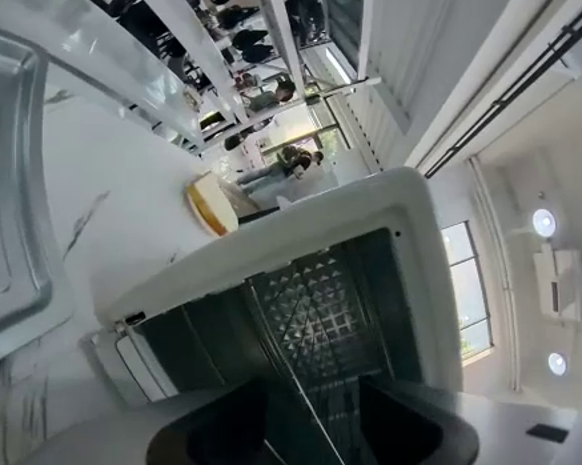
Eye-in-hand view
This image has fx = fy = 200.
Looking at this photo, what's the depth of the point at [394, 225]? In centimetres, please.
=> It's roughly 10.3 centimetres from the lens.
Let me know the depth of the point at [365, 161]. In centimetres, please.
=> Around 450.9 centimetres.
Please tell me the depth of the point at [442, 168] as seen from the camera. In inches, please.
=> Depth: 161.7 inches.
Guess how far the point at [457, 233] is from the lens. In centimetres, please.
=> The depth is 398.6 centimetres.
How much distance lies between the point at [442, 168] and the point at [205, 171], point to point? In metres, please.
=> Just about 5.428 metres.
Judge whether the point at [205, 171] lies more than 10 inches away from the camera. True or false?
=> True.
